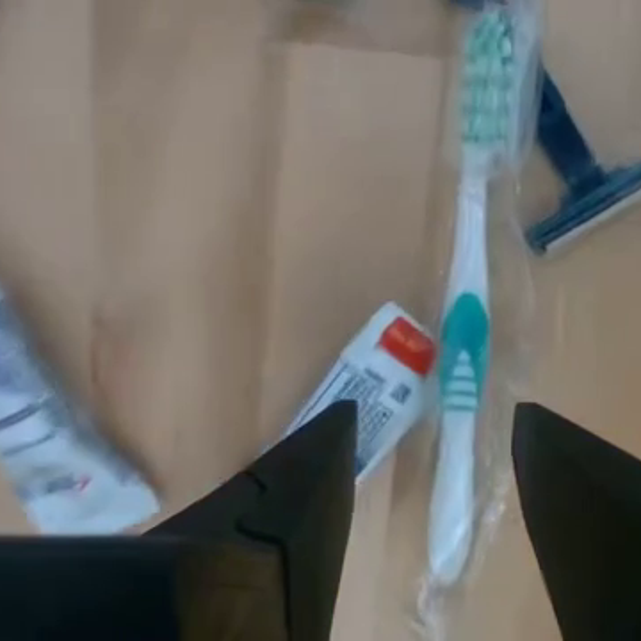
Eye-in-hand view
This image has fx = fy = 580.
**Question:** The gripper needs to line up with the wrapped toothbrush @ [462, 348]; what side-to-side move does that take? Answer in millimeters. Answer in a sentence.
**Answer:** Centering the tool tip on the wrapped toothbrush @ [462, 348] calls for a sideways translation of 7 mm to the right.

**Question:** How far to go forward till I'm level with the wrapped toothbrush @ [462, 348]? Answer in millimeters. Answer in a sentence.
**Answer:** In the pointing direction, the distance still to close between the jaws and the wrapped toothbrush @ [462, 348] is 43 mm.

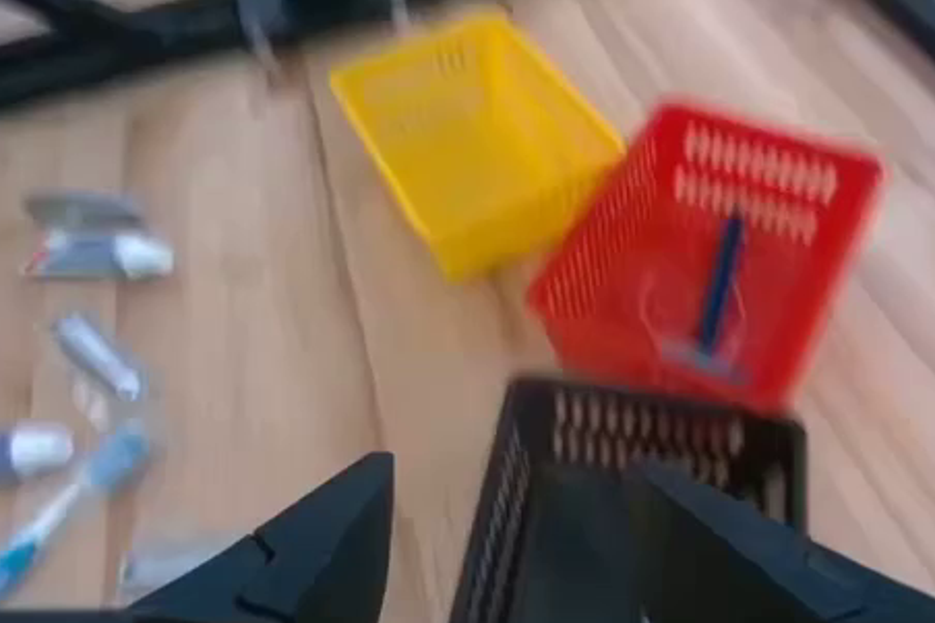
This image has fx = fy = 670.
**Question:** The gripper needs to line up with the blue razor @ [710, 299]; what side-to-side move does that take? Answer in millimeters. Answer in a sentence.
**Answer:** Centering the tool tip on the blue razor @ [710, 299] calls for a sideways translation of 115 mm to the right.

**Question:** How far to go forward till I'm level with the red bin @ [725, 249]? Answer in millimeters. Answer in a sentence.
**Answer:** In the pointing direction, the distance still to close between the jaws and the red bin @ [725, 249] is 253 mm.

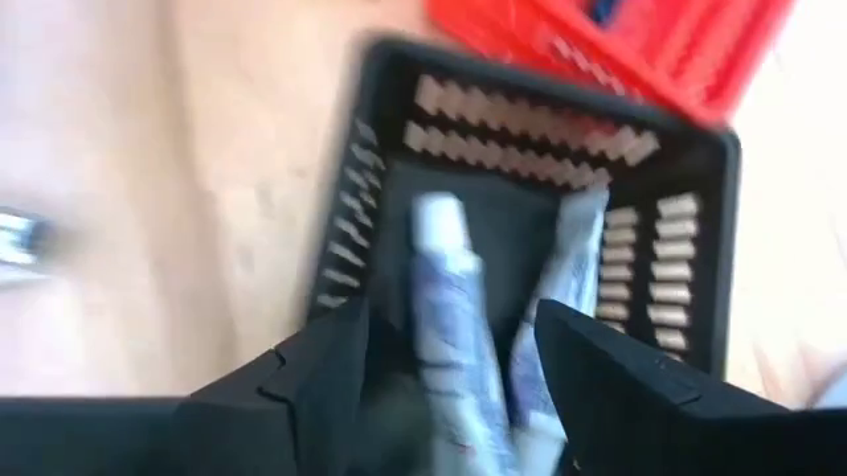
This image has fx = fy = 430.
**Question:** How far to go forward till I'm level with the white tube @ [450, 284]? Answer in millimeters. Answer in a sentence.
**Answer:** In the pointing direction, the distance still to close between the jaws and the white tube @ [450, 284] is 26 mm.

